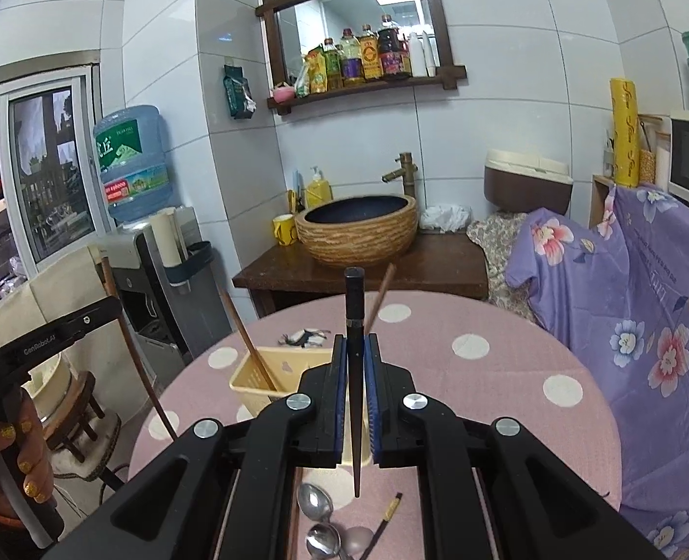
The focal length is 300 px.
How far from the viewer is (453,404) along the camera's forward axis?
1.311 feet

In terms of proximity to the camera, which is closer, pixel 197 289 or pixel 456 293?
pixel 456 293

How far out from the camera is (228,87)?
81.9cm

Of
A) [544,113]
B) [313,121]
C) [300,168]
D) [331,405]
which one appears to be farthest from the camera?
[300,168]

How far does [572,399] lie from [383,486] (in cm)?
30.8

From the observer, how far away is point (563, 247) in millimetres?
565

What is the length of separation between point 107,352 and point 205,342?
0.45m

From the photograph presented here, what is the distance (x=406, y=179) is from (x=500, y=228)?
367 mm

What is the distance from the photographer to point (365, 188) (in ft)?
3.78

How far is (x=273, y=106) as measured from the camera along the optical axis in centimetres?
105.2

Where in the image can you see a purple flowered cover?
(647,319)

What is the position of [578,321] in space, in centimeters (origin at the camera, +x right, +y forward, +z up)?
(54.8, 54.2, -10.5)

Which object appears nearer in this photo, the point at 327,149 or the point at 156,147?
the point at 156,147

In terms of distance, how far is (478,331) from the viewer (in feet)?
1.75

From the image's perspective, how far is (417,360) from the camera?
50.3 centimetres

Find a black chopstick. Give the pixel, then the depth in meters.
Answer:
(354, 309), 0.117 meters

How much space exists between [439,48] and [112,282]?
1115mm

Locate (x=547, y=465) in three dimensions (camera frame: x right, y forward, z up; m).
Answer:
(0.047, 0.048, -0.045)

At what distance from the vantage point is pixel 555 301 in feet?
1.89

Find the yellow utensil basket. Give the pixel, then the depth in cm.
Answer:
(256, 377), 34.4 cm
